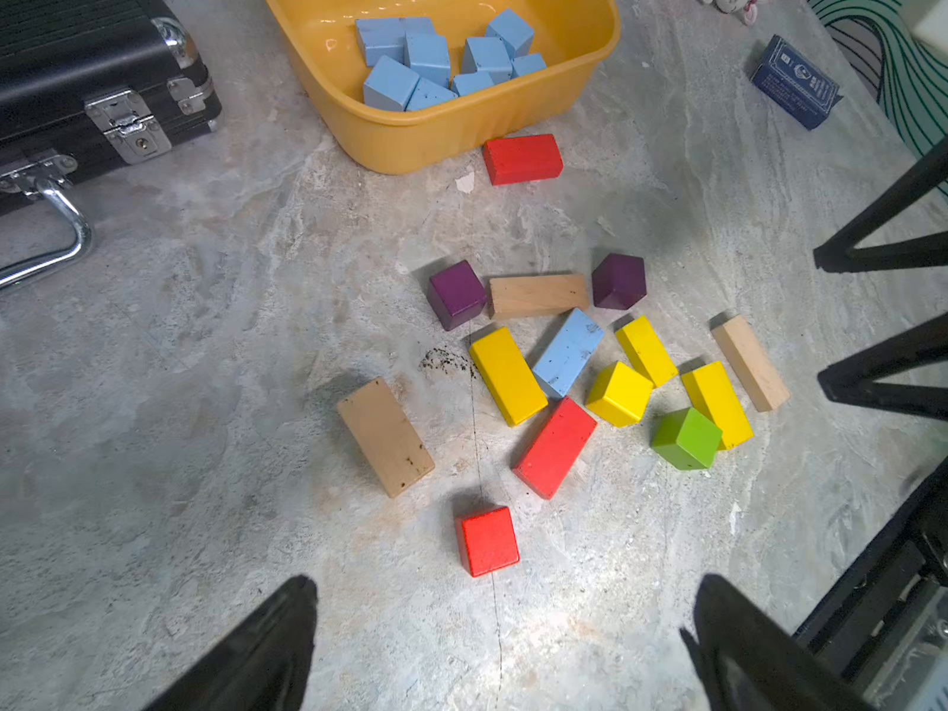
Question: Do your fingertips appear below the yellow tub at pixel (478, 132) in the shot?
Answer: Yes.

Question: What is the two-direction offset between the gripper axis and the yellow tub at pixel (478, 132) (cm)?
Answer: Left by 2.0 cm, up by 9.7 cm.

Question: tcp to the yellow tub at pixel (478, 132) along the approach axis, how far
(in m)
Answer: About 0.279 m.

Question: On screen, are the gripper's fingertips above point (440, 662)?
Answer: Yes.

